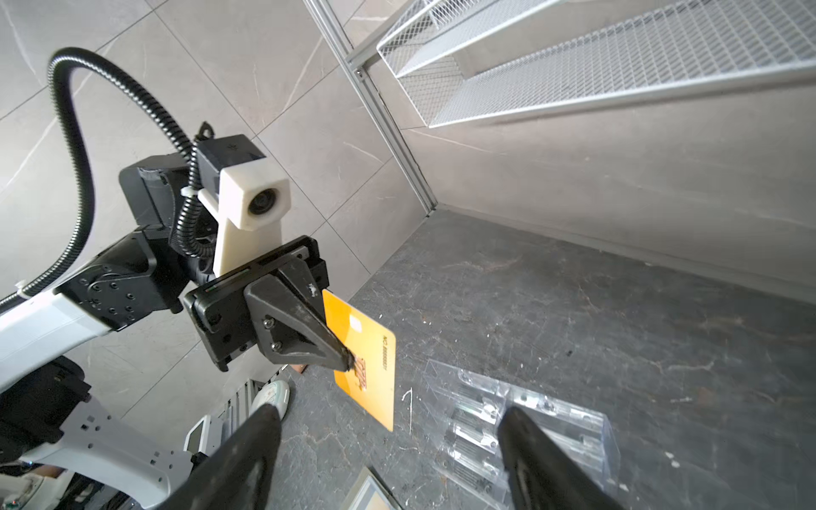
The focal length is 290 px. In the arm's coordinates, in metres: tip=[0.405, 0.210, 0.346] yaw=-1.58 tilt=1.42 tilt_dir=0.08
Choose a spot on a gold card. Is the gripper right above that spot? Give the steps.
Gold card: pixel (364, 335)
Where the gripper would land: below the picture
Offset right in the picture ≈ -0.026 m
Offset up in the picture ≈ 0.051 m
Picture right, in the arm's axes = (cos(yaw), sin(yaw)) = (cos(-1.58), sin(-1.58)) = (-0.009, -1.000)
Picture up, in the arm's axes = (-sin(yaw), cos(yaw)) = (1.000, -0.009)
Move = offset right · picture right + offset up · picture up = -0.026 · (-0.009, -1.000) + 0.051 · (1.000, -0.009) = (0.051, 0.026) m
Target = tip + move = (0.405, 0.210) + (0.051, 0.026) = (0.456, 0.236) m
Length of the move = √(0.051² + 0.026²) = 0.057 m
Lined up (within 0.02 m)? 0.057 ≥ 0.02, so no
